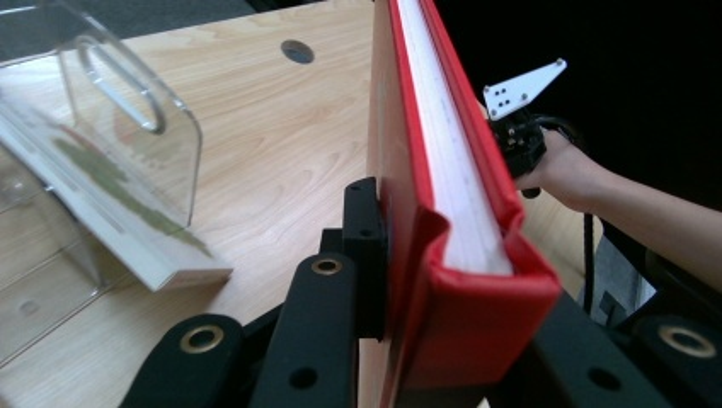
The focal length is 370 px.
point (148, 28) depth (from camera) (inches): 54.5
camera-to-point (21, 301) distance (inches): 10.2
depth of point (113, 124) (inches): 11.4
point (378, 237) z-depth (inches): 3.4
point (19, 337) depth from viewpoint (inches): 9.8
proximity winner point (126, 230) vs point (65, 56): point (126, 230)
